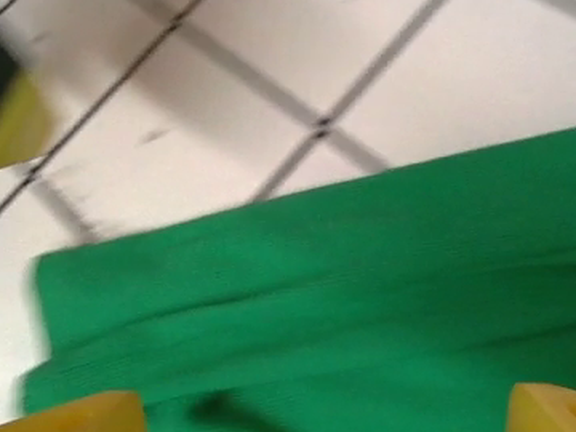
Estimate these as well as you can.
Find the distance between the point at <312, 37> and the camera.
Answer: Depth: 27 cm.
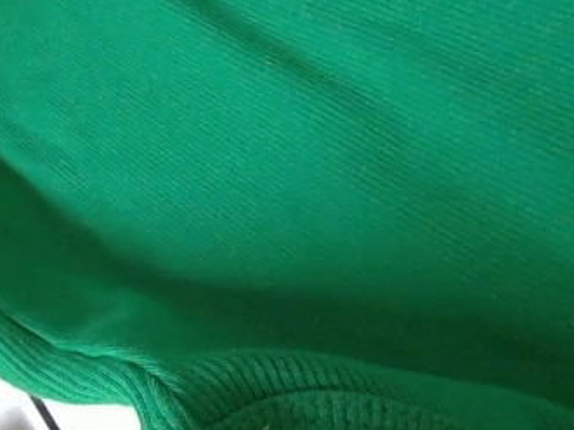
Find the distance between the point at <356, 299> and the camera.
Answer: Depth: 16 cm.
